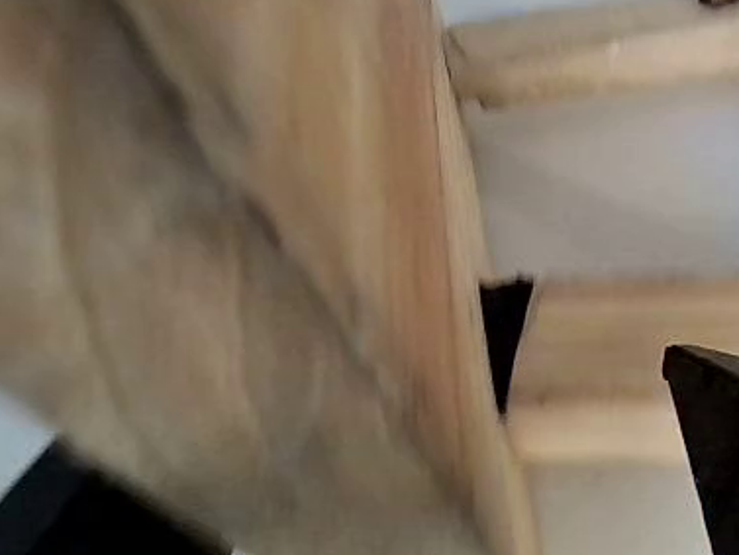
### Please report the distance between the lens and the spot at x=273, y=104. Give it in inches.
2.2

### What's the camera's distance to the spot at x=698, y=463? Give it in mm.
77

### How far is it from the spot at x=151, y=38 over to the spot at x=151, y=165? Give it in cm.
0.9

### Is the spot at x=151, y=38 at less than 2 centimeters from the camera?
no

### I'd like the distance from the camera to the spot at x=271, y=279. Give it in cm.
5.3

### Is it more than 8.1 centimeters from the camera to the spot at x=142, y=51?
no

